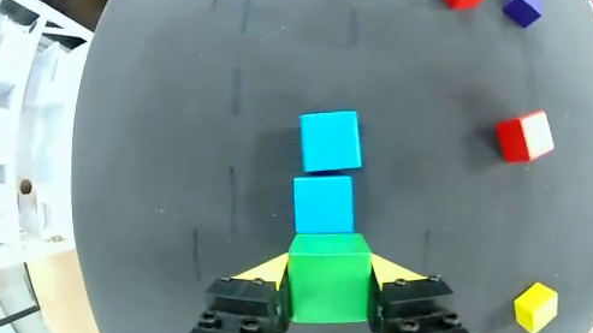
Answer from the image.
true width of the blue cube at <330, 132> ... 2.9 cm
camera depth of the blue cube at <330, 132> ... 13.1 cm
